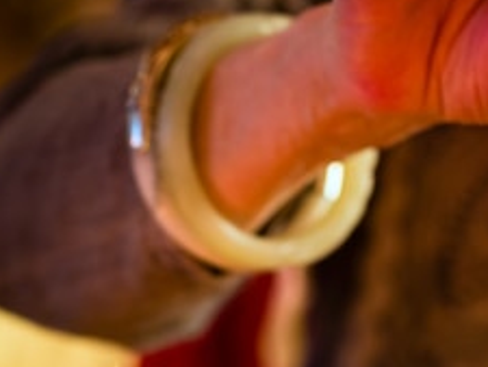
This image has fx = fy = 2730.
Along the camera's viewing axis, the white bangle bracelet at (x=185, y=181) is 81 centimetres out.
